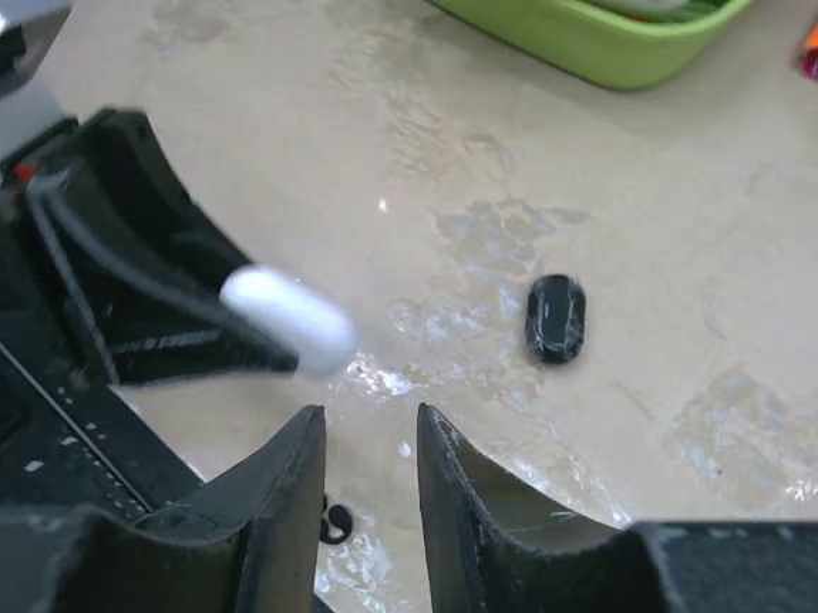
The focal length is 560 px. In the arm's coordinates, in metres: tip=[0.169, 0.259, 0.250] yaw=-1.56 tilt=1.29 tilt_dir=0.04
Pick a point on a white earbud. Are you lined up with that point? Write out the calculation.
White earbud: pixel (285, 309)
Spot straight below the gripper: (412, 521)
Offset right in the picture ≈ -0.044 m
Offset up in the picture ≈ 0.070 m
Picture right, in the arm's axes = (cos(yaw), sin(yaw)) = (cos(-1.56), sin(-1.56)) = (0.011, -1.000)
Picture up, in the arm's axes = (-sin(yaw), cos(yaw)) = (1.000, 0.011)
Move = offset right * picture right + offset up * picture up = -0.044 * (0.011, -1.000) + 0.070 * (1.000, 0.011) = (0.070, 0.045) m
New position = tip + move = (0.169, 0.259) + (0.070, 0.045) = (0.239, 0.304) m
Length of the move = sqrt(0.070^2 + 0.045^2) = 0.083 m
Lined up (within 0.02 m)? 0.083 >= 0.02, so no
